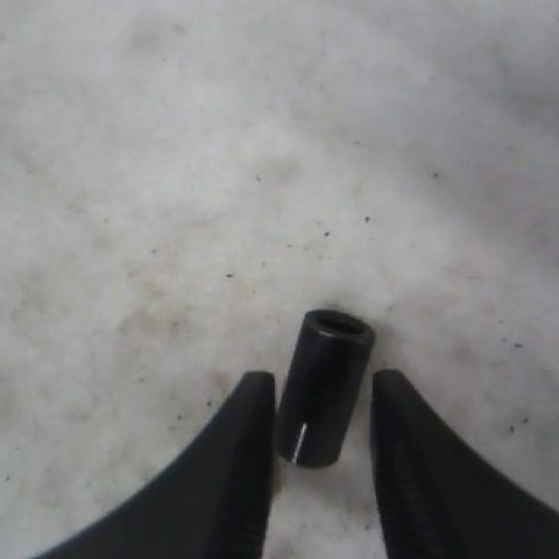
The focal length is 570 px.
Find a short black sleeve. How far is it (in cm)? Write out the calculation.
Location: (326, 384)
Edges: (297, 464), (344, 313)
Size in pixels = sqrt((344 - 297)^2 + (464 - 313)^2) = 158 px
True size: about 3.7 cm
Depth = focal length * true size / size in pixels = 570 * 3.7 / 158 = 13.3 cm
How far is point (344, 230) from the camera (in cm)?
14.0
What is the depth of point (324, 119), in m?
0.135
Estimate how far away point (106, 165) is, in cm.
13.9
